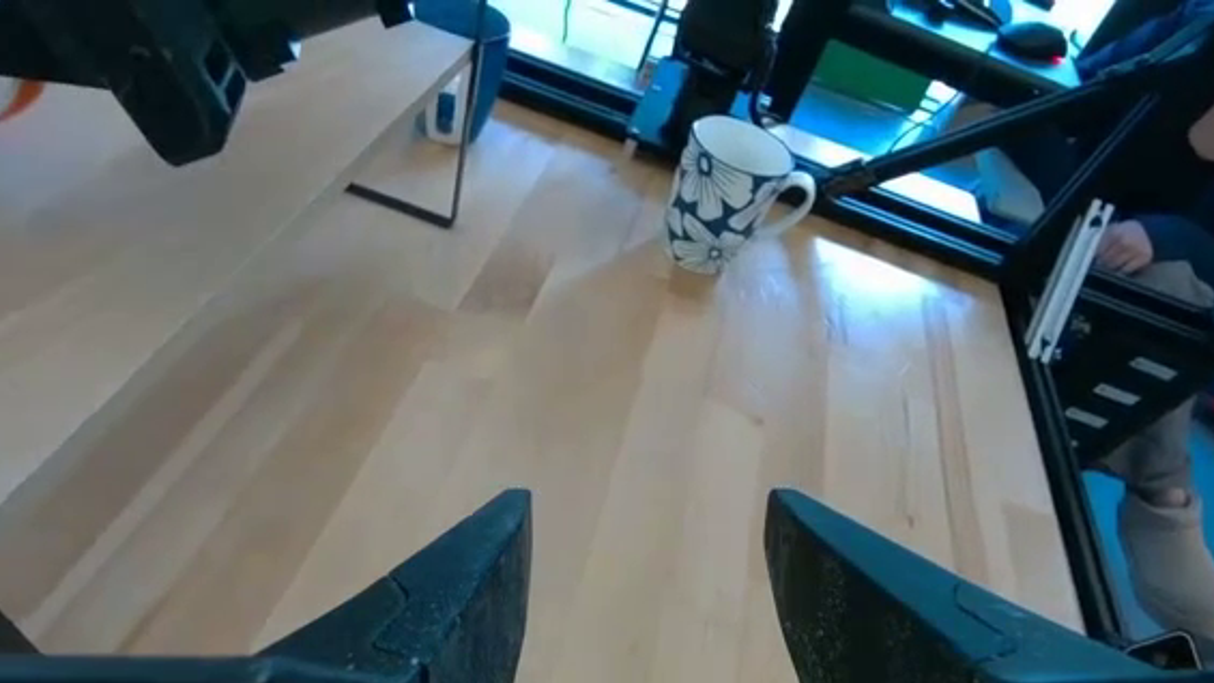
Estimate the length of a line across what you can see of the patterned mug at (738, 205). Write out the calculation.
Physical size ≈ 12.3 cm
Edge pixels: (715, 274), (764, 129)
Apparent size = √((764 - 715)² + (274 - 129)²) = 153 px
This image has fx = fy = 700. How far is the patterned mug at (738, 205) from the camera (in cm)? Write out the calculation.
Depth = focal length · physical size / apparent size = 700 · 12.3 / 153 = 56.3 cm
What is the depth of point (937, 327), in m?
0.650
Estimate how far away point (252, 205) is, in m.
0.303
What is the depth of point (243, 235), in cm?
28.9
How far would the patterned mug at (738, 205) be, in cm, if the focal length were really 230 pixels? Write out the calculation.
Depth = focal length · physical size / apparent size = 230 · 12.3 / 153 = 18.5 cm
